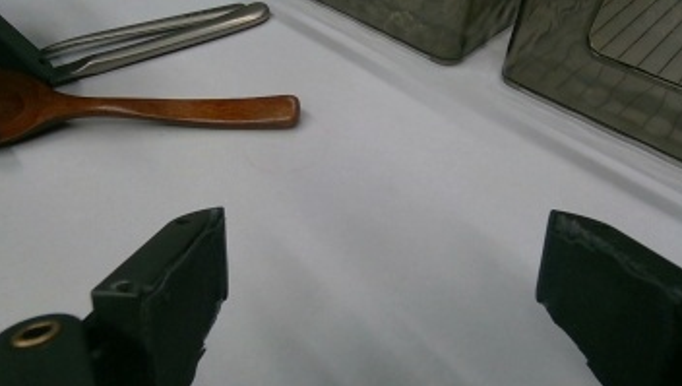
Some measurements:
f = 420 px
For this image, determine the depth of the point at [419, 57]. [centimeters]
It's roughly 23.0 centimeters from the lens.
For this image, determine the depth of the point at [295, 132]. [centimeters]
It's roughly 19.6 centimeters from the lens.
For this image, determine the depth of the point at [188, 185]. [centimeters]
It's roughly 17.7 centimeters from the lens.
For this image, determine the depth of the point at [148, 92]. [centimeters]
It's roughly 22.0 centimeters from the lens.
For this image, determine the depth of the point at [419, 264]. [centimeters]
It's roughly 14.9 centimeters from the lens.
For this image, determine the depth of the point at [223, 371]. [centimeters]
It's roughly 12.8 centimeters from the lens.
